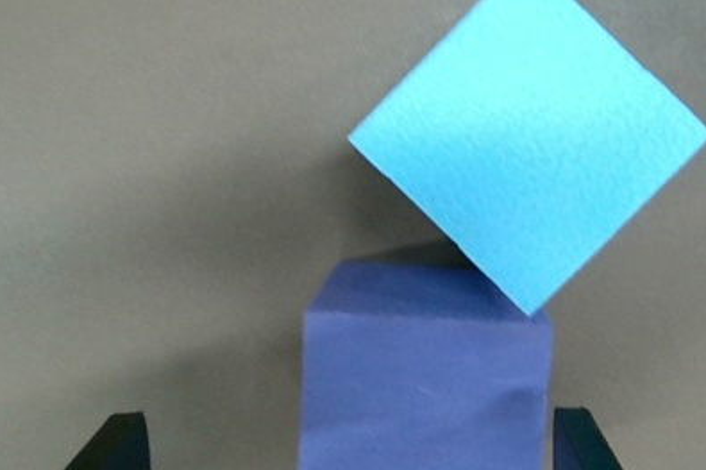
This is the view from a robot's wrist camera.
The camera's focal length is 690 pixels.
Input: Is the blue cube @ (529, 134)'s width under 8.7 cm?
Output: Yes.
